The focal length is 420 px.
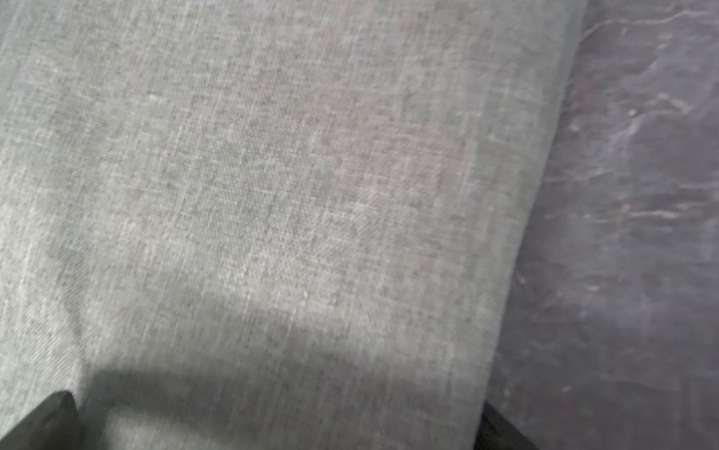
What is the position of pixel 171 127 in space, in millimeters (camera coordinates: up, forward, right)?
(21, 89, -43)

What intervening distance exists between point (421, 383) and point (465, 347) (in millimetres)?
10

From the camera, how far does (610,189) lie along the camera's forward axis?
11.5 centimetres

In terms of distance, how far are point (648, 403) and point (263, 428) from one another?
8.2 cm

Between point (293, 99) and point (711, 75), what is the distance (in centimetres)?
9.9

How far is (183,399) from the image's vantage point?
0.08 metres

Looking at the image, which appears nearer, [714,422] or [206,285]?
[206,285]

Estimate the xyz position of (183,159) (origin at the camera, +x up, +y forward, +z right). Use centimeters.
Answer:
(1.4, 8.8, -4.0)

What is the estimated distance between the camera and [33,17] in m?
0.10

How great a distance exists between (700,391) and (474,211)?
6.1 centimetres

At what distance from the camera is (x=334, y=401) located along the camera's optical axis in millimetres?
82

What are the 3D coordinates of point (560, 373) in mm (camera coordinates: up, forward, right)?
(-31, 110, 43)

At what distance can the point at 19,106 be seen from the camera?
91 mm

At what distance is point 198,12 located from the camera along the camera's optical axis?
94 millimetres

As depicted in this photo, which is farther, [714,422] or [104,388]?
[714,422]

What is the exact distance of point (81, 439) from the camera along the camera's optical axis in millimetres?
83

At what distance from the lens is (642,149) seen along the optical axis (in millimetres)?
116

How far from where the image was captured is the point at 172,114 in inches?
3.54

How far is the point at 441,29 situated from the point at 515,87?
18mm

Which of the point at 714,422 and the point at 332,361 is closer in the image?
the point at 332,361

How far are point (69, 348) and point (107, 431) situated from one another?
0.02 metres
